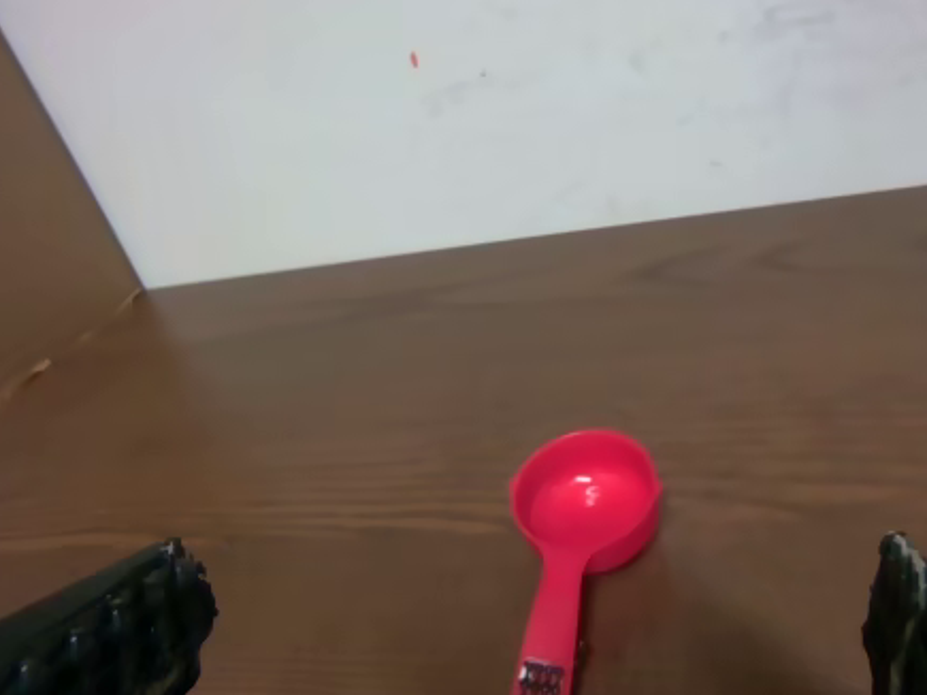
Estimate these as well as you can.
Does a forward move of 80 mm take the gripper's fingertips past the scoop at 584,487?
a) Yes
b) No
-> b
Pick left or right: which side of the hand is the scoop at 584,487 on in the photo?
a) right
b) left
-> a
